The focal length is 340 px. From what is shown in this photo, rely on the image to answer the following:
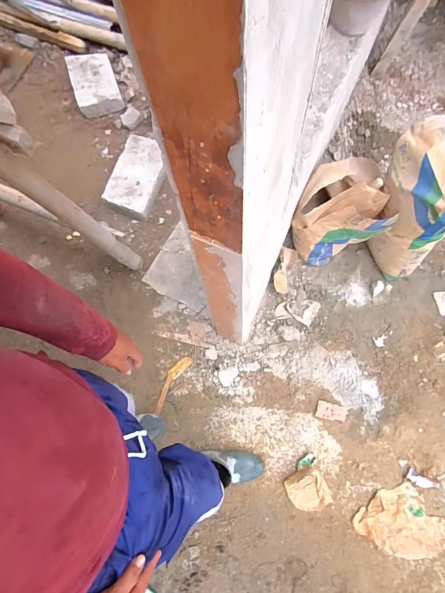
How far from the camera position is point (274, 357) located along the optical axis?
1325mm

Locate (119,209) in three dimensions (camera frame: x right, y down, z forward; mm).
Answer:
(-448, -374, 1552)

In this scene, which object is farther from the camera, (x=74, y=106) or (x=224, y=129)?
(x=74, y=106)

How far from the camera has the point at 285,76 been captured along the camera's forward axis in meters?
0.453

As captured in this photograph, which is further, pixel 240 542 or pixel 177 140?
pixel 240 542

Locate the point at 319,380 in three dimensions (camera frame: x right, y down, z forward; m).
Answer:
(0.382, 0.335, 1.278)

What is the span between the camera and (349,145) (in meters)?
1.693

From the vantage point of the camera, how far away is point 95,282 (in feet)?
4.738

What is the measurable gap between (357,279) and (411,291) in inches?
9.64

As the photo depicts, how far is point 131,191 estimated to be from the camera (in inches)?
59.58

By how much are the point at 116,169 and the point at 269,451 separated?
53.47 inches

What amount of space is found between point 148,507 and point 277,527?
840 millimetres

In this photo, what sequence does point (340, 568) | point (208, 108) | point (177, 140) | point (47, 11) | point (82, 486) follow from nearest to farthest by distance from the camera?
point (82, 486), point (208, 108), point (177, 140), point (340, 568), point (47, 11)

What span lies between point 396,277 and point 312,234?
46.4 cm

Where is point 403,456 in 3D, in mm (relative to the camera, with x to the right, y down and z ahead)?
(681, 608, 1195)

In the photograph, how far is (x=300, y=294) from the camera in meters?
1.421

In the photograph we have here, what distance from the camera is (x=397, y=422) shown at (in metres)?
1.213

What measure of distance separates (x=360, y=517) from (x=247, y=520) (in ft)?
1.347

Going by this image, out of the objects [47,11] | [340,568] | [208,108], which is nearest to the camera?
[208,108]

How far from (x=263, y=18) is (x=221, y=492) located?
822 mm

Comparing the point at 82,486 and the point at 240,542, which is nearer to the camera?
the point at 82,486

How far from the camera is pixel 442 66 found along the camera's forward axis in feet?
6.189

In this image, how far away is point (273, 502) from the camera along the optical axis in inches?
45.51
